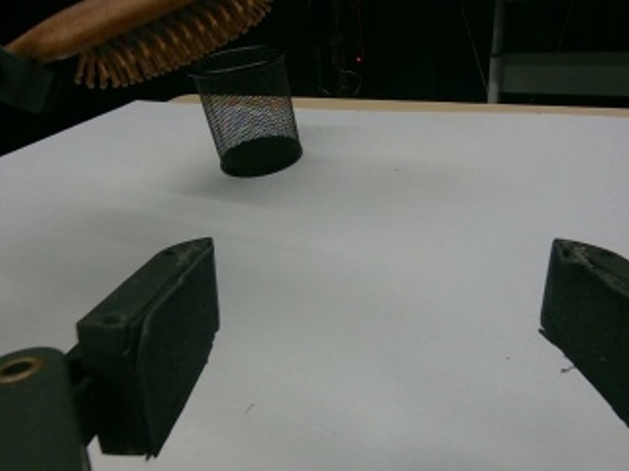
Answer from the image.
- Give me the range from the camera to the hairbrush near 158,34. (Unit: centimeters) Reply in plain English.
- The hairbrush near 158,34 has a depth from the camera of 21.5 cm.
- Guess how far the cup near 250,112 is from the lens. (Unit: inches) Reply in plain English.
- The depth of the cup near 250,112 is 14.6 in.
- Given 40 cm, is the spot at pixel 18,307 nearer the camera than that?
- Yep.
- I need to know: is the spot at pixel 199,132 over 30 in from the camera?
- Nope.
